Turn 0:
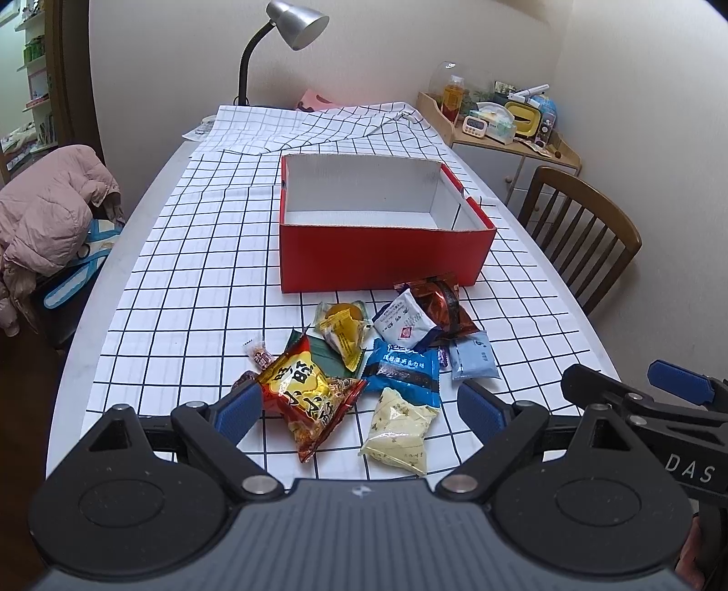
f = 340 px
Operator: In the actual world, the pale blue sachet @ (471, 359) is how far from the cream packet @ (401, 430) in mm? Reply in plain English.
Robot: Straight-line distance, the pale blue sachet @ (471, 359) to the cream packet @ (401, 430): 135 millimetres.
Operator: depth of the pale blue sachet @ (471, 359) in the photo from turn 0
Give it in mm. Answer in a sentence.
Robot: The distance from the camera to the pale blue sachet @ (471, 359) in the photo from turn 0 is 375 millimetres.
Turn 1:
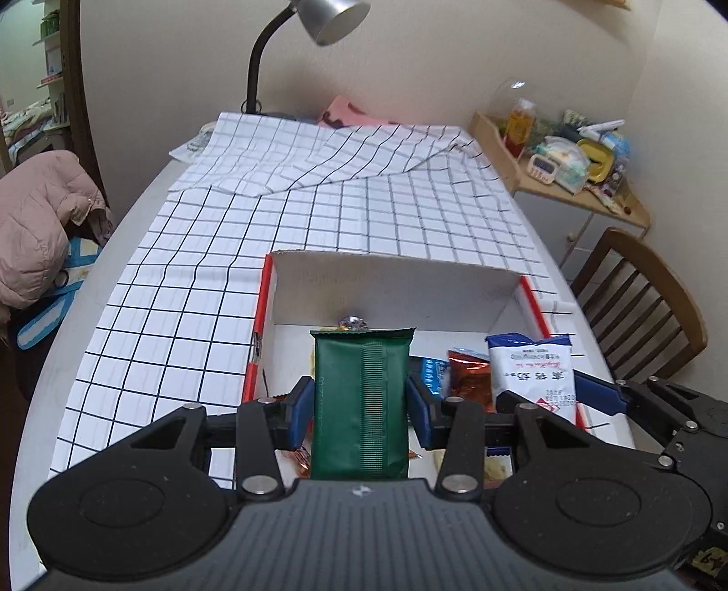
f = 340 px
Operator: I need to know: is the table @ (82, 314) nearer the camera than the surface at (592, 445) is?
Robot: no
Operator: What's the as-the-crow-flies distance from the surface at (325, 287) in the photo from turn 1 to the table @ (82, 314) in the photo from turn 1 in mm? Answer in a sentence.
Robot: The real-world distance between the surface at (325, 287) in the photo from turn 1 and the table @ (82, 314) in the photo from turn 1 is approximately 334 millimetres.
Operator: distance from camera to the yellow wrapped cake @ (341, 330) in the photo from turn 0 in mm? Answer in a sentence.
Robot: The range from the camera to the yellow wrapped cake @ (341, 330) in the photo from turn 0 is 350 millimetres.
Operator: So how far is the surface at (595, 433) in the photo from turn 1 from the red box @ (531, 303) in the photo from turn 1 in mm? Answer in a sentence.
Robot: Measured point to point, the surface at (595, 433) in the photo from turn 1 and the red box @ (531, 303) in the photo from turn 1 are 212 millimetres apart.
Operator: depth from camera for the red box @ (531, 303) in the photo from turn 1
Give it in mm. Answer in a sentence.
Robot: The camera sees the red box @ (531, 303) in the photo from turn 1 at a depth of 330 millimetres.
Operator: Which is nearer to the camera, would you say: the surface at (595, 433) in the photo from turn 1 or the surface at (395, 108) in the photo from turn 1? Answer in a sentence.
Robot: Looking at the surface at (595, 433) in the photo from turn 1 and the surface at (395, 108) in the photo from turn 1, what sits nearer the lens is the surface at (595, 433) in the photo from turn 1.
